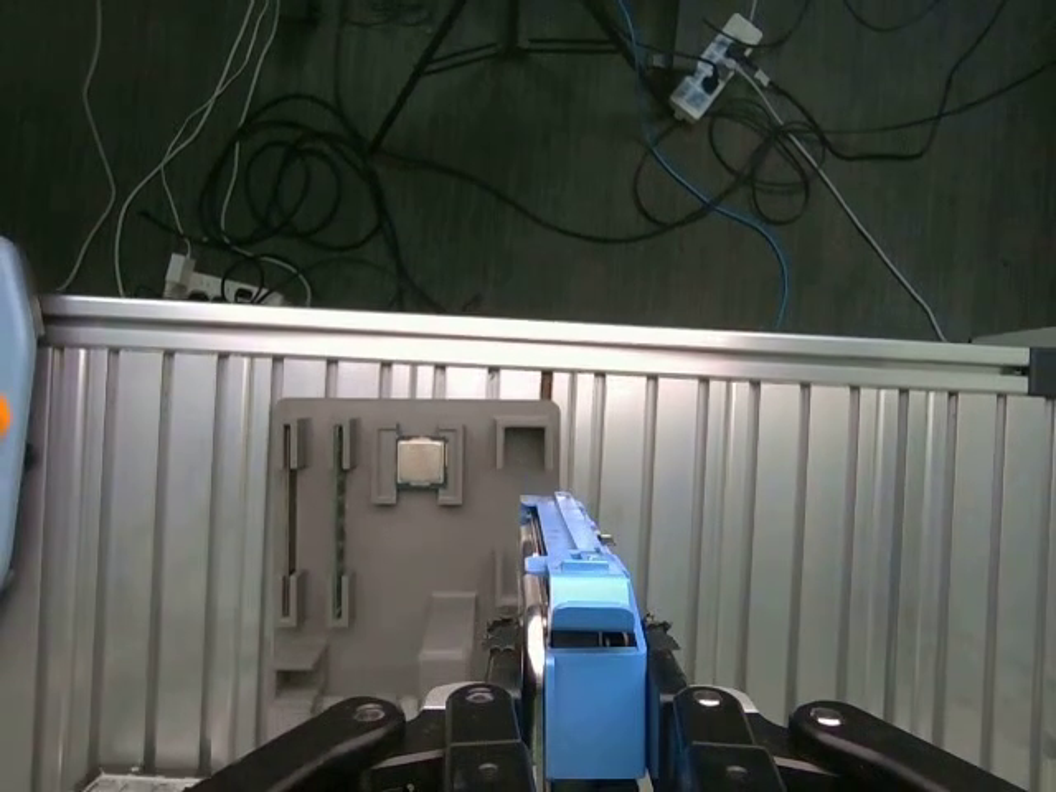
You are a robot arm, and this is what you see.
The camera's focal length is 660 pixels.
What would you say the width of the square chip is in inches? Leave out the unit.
1.4

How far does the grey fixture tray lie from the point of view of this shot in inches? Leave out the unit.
18.6

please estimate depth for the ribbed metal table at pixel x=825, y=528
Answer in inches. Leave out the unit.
19.5

